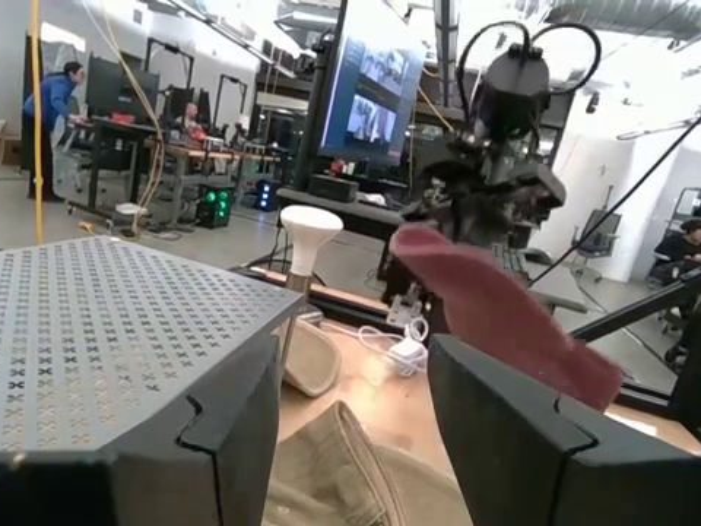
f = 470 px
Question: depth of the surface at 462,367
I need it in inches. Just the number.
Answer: 3.5

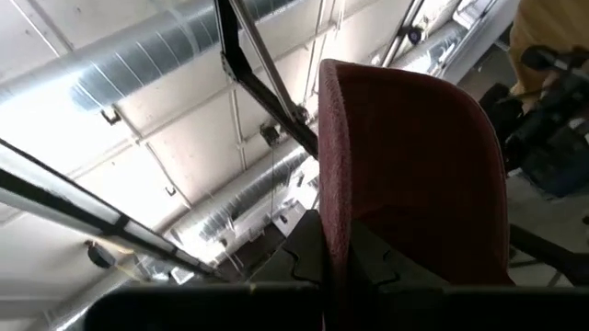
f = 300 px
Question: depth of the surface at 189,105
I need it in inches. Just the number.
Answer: 119.4

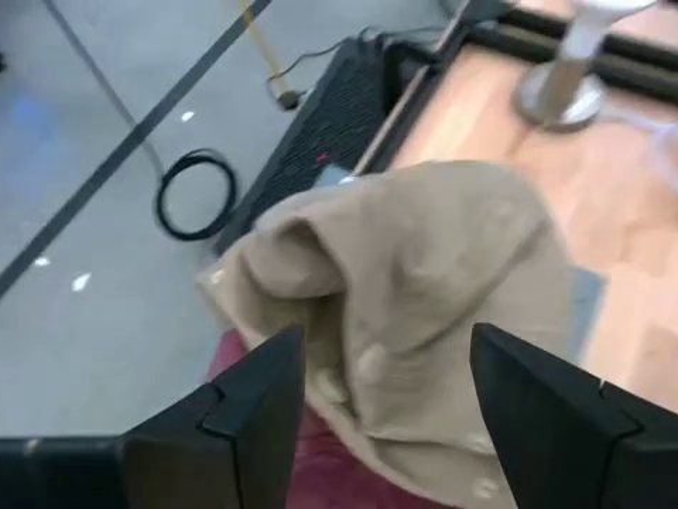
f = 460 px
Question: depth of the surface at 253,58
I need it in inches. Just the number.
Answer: 73.4

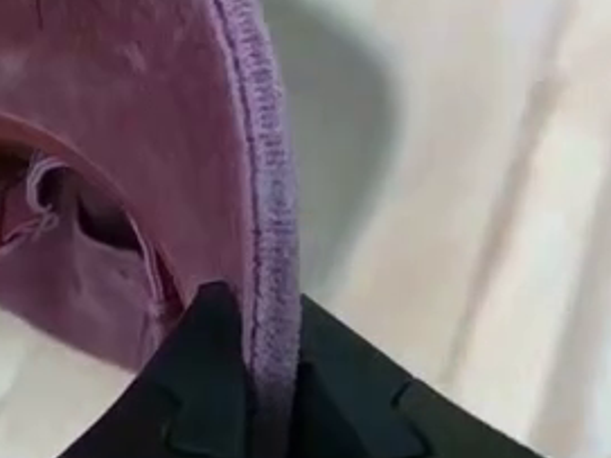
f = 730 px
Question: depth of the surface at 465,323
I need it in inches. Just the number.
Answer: 14.8

